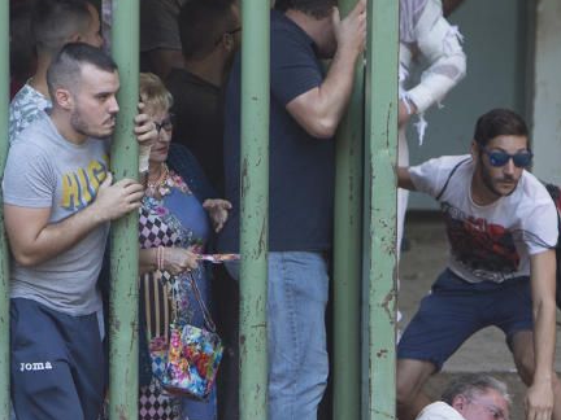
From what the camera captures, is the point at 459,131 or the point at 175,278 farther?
the point at 459,131

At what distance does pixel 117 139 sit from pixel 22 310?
0.60 meters

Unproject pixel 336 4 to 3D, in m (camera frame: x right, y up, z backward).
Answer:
(0.18, 0.65, -12.43)

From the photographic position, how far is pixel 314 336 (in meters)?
12.4

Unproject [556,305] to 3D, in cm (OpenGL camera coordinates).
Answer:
(100, -35, -1433)

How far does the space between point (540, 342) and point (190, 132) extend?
147cm

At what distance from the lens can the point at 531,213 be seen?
14.2m

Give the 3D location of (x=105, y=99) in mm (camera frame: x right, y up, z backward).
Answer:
(-512, 326, -11531)

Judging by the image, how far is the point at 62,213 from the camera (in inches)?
464

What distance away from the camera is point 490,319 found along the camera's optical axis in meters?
14.9

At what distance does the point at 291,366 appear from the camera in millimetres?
12379

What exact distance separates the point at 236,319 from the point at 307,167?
802 mm

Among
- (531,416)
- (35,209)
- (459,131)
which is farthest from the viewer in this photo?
(459,131)

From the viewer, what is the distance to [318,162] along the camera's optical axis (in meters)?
12.4

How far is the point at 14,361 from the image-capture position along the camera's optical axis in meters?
11.9

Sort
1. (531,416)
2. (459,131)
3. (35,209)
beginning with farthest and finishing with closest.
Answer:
(459,131)
(531,416)
(35,209)

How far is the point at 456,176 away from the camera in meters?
14.7

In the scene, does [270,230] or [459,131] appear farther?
[459,131]

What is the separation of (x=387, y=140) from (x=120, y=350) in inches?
40.6

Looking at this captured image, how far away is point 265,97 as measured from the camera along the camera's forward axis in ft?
38.9

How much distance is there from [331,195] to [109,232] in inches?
34.6

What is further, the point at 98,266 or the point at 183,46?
the point at 183,46

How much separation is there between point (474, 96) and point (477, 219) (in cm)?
913
